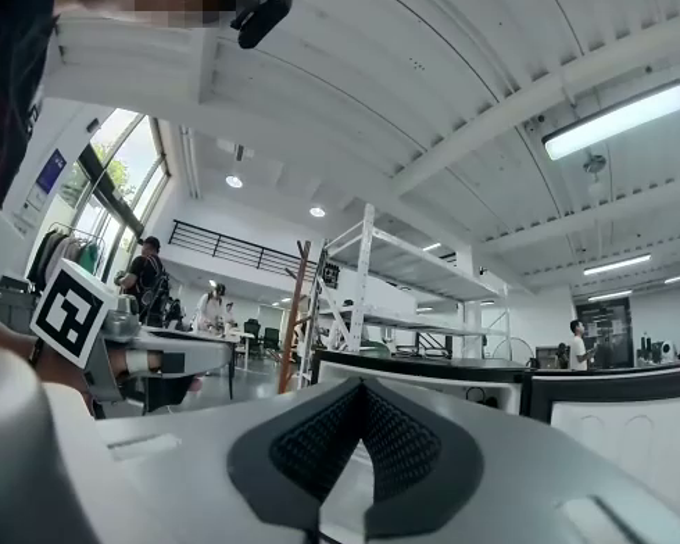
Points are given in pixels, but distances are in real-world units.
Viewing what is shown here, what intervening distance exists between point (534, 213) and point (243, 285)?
267.18 inches

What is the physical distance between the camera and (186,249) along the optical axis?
18.523 feet

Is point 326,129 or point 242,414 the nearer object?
point 242,414

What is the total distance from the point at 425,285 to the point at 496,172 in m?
1.322

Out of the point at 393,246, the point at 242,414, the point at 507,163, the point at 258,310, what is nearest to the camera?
the point at 242,414

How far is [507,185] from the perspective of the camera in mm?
1665

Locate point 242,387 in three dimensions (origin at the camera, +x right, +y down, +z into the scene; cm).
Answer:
(-152.3, 173.8, 283.9)

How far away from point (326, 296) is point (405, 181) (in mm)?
1358

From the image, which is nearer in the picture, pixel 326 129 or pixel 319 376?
pixel 319 376

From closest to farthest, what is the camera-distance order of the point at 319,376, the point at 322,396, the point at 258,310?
the point at 322,396
the point at 319,376
the point at 258,310

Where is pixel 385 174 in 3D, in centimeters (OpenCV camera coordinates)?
(44.8, -101.6, 201.4)

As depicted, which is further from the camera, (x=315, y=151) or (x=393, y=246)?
(x=315, y=151)

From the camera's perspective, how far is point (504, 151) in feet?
4.395

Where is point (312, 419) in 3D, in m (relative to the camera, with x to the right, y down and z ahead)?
(-0.011, 0.054, 0.068)

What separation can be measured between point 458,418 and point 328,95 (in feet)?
6.075

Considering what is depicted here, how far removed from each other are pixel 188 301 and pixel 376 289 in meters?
5.668

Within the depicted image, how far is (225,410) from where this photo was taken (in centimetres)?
6.5

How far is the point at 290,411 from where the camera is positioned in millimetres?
70

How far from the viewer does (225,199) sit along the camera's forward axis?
6162 millimetres

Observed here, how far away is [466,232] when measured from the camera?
2548mm

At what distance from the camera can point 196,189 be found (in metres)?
5.680

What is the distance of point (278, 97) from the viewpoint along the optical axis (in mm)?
1353

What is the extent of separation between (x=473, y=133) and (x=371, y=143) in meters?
0.861
